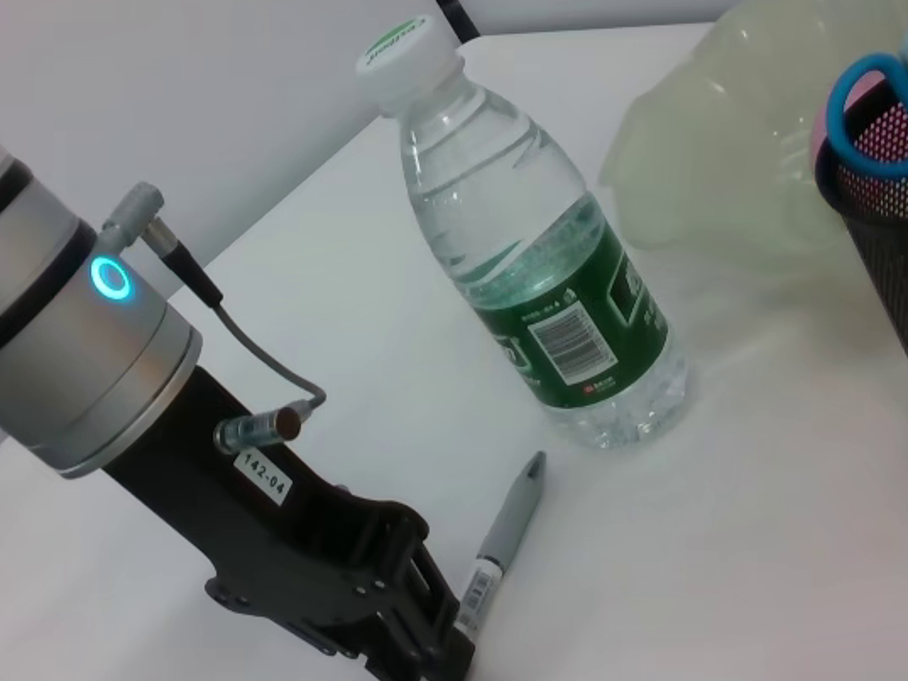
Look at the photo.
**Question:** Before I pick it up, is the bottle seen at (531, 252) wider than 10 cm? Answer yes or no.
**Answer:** no

